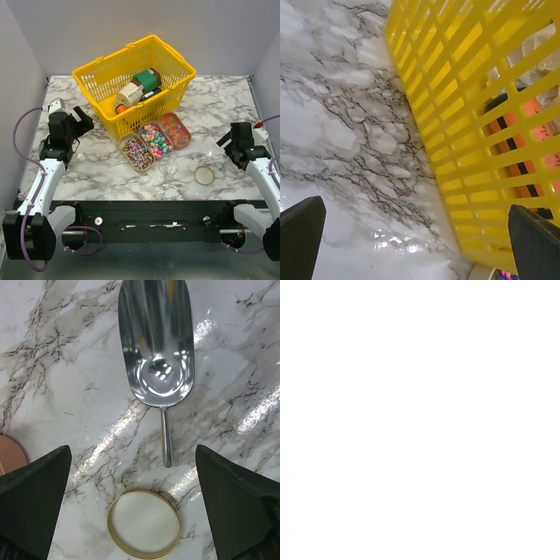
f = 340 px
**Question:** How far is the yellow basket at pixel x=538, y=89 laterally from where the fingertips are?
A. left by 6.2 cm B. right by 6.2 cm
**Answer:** B

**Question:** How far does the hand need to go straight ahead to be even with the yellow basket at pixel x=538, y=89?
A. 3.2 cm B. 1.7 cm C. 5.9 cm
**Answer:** C

